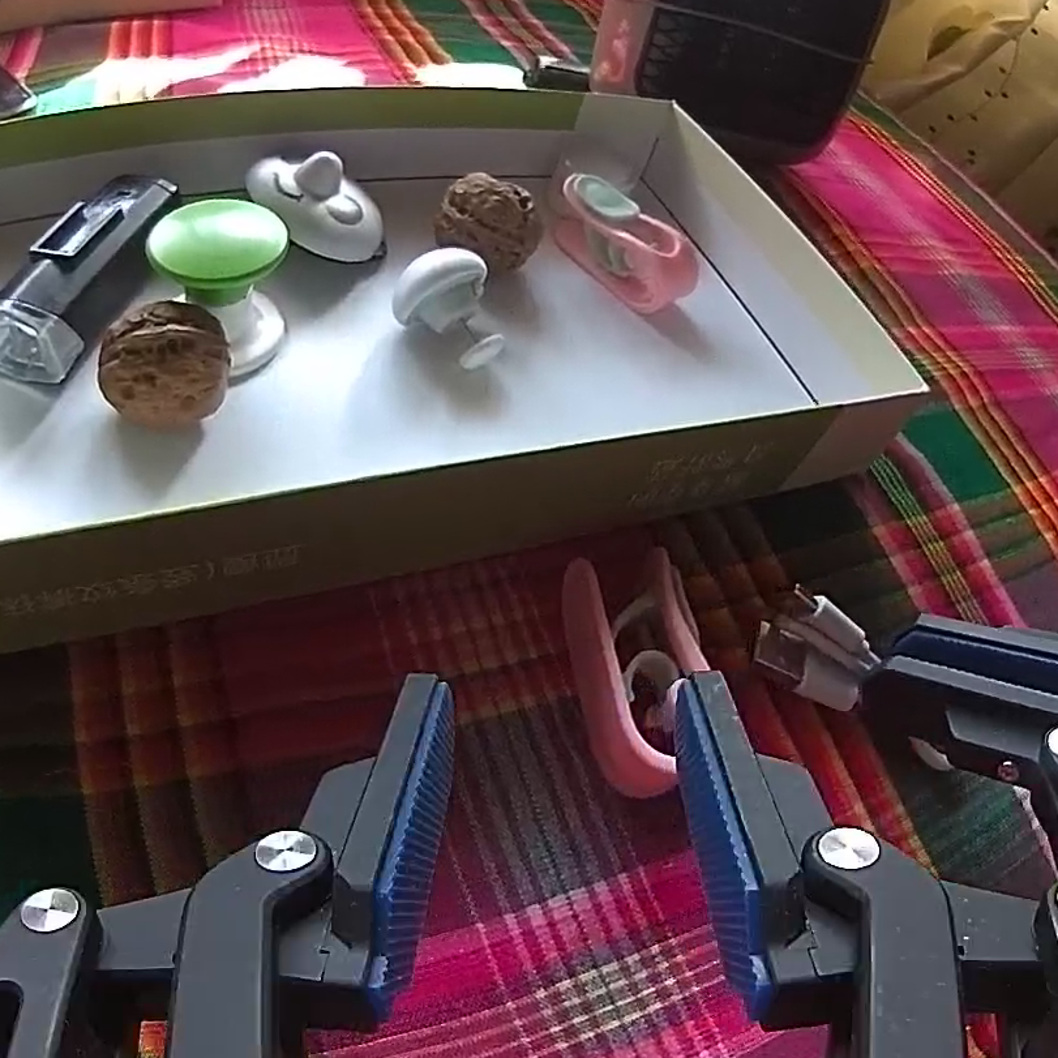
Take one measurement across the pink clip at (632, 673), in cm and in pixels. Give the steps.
Physical size ≈ 2.6 cm
Edges: (576, 685), (705, 659)
Apparent size = √((705 − 576)² + (685 − 659)²) = 132 px
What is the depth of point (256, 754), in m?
0.130
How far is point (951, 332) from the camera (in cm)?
29.6
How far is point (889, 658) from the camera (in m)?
0.157
